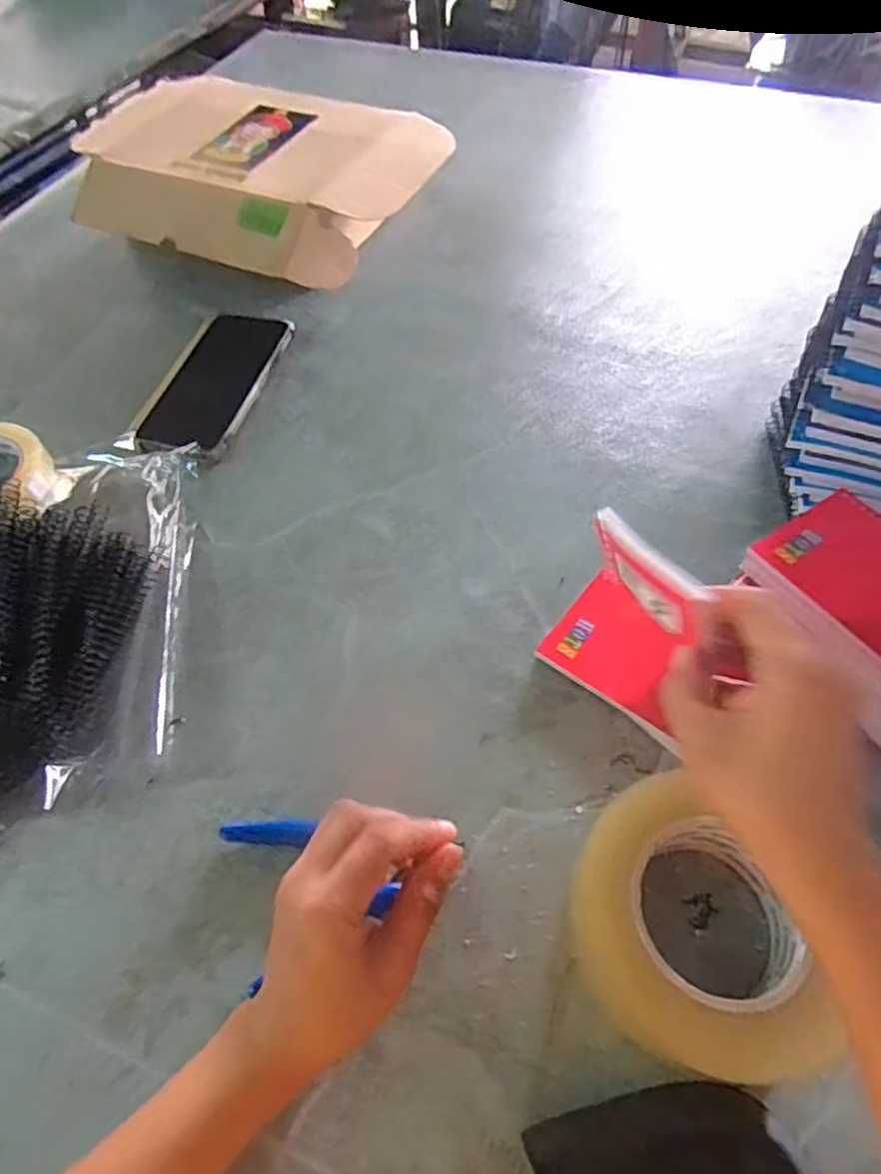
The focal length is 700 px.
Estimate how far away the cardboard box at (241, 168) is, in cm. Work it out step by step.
Edges: (72, 141), (407, 204)
True size across the line of sight ≈ 35.7 cm
Size in pixels = √((407 - 72)² + (204 - 141)²) = 341 px
Depth = focal length × true size / size in pixels = 700 × 35.7 / 341 = 73.3 cm
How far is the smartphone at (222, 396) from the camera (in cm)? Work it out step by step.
Edges: (135, 448), (291, 323)
True size across the line of sight ≈ 17.0 cm
Size in pixels = √((291 - 135)² + (448 - 323)²) = 200 px
Depth = focal length × true size / size in pixels = 700 × 17.0 / 200 = 59.5 cm
